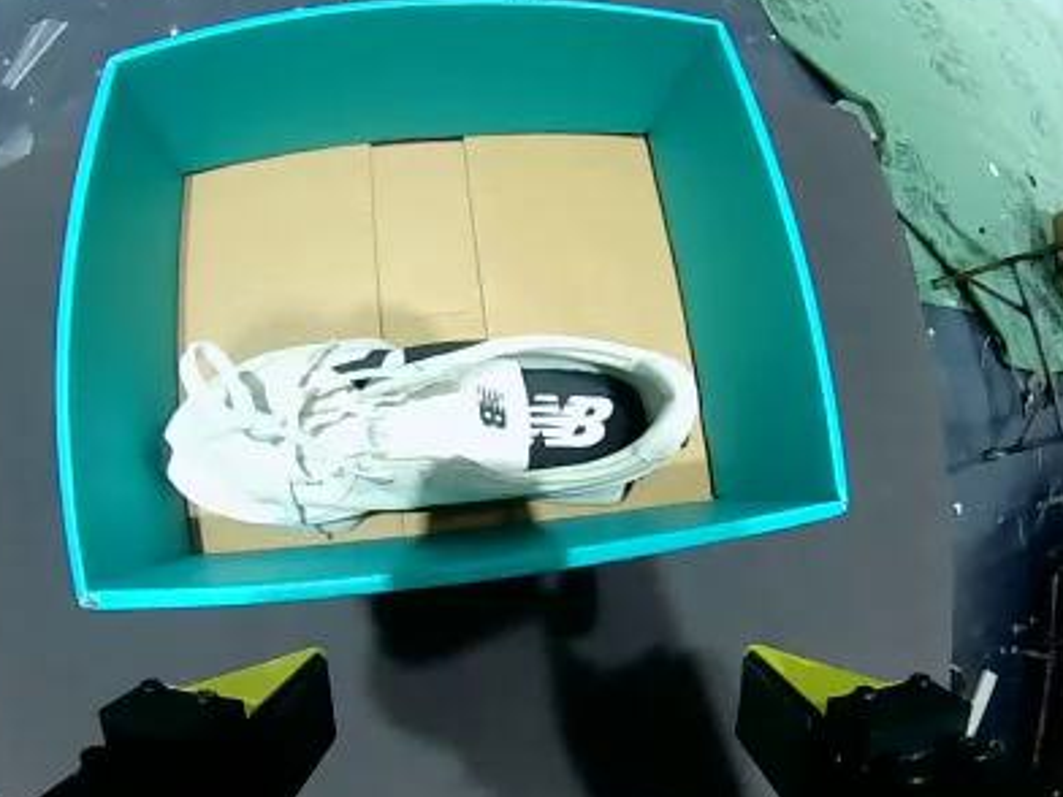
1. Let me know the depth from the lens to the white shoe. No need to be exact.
approx. 26 cm
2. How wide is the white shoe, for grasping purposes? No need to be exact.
approx. 7 cm
